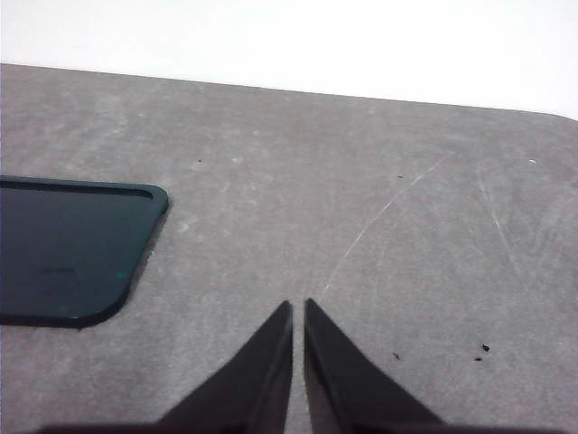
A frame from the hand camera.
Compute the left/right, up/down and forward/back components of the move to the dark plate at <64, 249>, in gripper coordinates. left by 0.172 metres; down by 0.060 metres; forward by 0.169 metres
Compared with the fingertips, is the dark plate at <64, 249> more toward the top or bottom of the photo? top
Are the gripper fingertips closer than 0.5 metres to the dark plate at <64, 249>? yes
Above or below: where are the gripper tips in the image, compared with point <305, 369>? above
